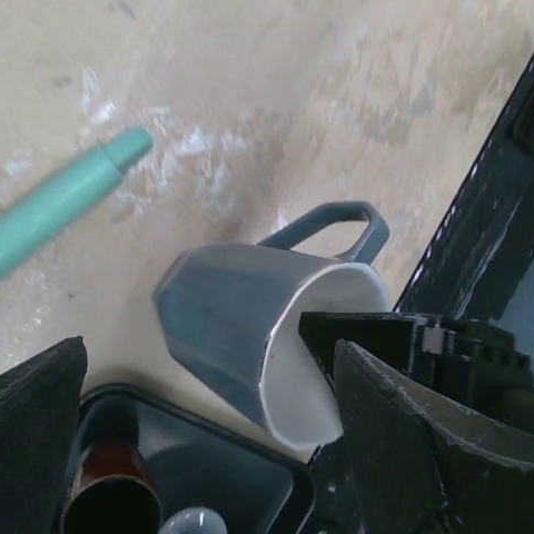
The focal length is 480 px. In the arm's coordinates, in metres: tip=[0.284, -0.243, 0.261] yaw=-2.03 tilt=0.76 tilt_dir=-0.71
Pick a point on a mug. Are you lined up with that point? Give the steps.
Mug: at (246, 317)
Going straight down, the gripper lands at: (150, 267)
Offset right in the picture ≈ 0.026 m
Offset up in the picture ≈ -0.001 m
Picture right, in the arm's axes = (cos(yaw), sin(yaw)) = (cos(-2.03), sin(-2.03)) = (-0.443, -0.896)
Picture up, in the arm's axes = (-sin(yaw), cos(yaw)) = (0.896, -0.443)
Move = offset right · picture right + offset up · picture up = 0.026 · (-0.443, -0.896) + (-0.001) · (0.896, -0.443) = (-0.012, -0.023) m
Target = tip + move = (0.284, -0.243) + (-0.012, -0.023) = (0.272, -0.266) m
Distance to move = √((-0.012)² + (-0.023)²) = 0.026 m
Lined up (within 0.02 m)? 0.026 ≥ 0.02, so no
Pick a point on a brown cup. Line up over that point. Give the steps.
Brown cup: at (109, 501)
Going straight down, the gripper lands at: (150, 267)
Offset right in the picture ≈ -0.035 m
Offset up in the picture ≈ -0.179 m
Picture right, in the arm's axes = (cos(yaw), sin(yaw)) = (cos(-2.03), sin(-2.03)) = (-0.443, -0.896)
Picture up, in the arm's axes = (-sin(yaw), cos(yaw)) = (0.896, -0.443)
Move = offset right · picture right + offset up · picture up = -0.035 · (-0.443, -0.896) + (-0.179) · (0.896, -0.443) = (-0.145, 0.111) m
Target = tip + move = (0.284, -0.243) + (-0.145, 0.111) = (0.139, -0.132) m
Distance to move = √((-0.145)² + 0.111²) = 0.183 m
Already lined up (within 0.02 m)? 0.183 ≥ 0.02, so no
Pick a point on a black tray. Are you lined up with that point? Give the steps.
Black tray: at (225, 462)
Going straight down, the gripper lands at: (150, 267)
Offset right in the picture ≈ 0.066 m
Offset up in the picture ≈ -0.178 m
Picture right, in the arm's axes = (cos(yaw), sin(yaw)) = (cos(-2.03), sin(-2.03)) = (-0.443, -0.896)
Picture up, in the arm's axes = (-sin(yaw), cos(yaw)) = (0.896, -0.443)
Move = offset right · picture right + offset up · picture up = 0.066 · (-0.443, -0.896) + (-0.178) · (0.896, -0.443) = (-0.189, 0.020) m
Target = tip + move = (0.284, -0.243) + (-0.189, 0.020) = (0.095, -0.223) m
Distance to move = √((-0.189)² + 0.020²) = 0.190 m
Lined up (within 0.02 m)? 0.190 ≥ 0.02, so no
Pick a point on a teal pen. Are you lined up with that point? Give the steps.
Teal pen: at (1, 256)
Going straight down, the gripper lands at: (150, 267)
Offset right in the picture ≈ -0.102 m
Offset up in the picture ≈ 0.013 m
Picture right, in the arm's axes = (cos(yaw), sin(yaw)) = (cos(-2.03), sin(-2.03)) = (-0.443, -0.896)
Picture up, in the arm's axes = (-sin(yaw), cos(yaw)) = (0.896, -0.443)
Move = offset right · picture right + offset up · picture up = -0.102 · (-0.443, -0.896) + 0.013 · (0.896, -0.443) = (0.057, 0.086) m
Target = tip + move = (0.284, -0.243) + (0.057, 0.086) = (0.341, -0.157) m
Distance to move = √(0.057² + 0.086²) = 0.103 m
Lined up (within 0.02 m)? 0.103 ≥ 0.02, so no
